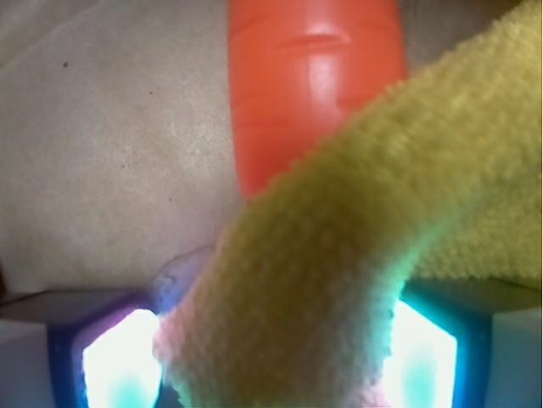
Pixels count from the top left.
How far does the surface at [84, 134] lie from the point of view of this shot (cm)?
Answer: Around 5.5 cm.
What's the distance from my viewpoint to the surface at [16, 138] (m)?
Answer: It's about 0.054 m away.
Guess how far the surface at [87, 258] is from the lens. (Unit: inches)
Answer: Roughly 2.2 in from the viewpoint.
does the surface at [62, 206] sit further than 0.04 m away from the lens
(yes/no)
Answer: yes
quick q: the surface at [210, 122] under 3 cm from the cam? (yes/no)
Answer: no
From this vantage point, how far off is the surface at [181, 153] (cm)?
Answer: Estimated at 5.6 cm.
